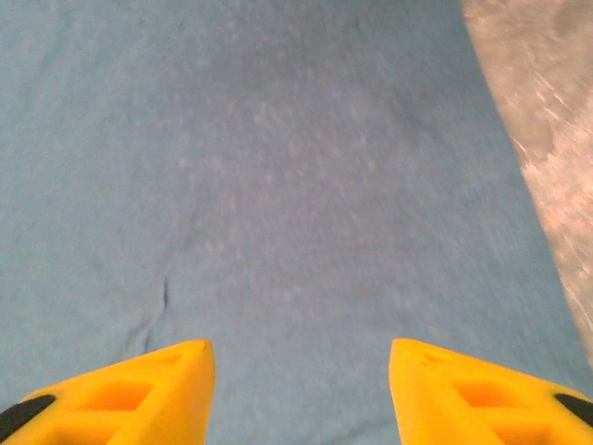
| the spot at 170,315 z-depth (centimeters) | 21.5 |
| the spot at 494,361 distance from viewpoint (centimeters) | 17.8 |
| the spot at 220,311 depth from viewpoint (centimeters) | 20.6 |
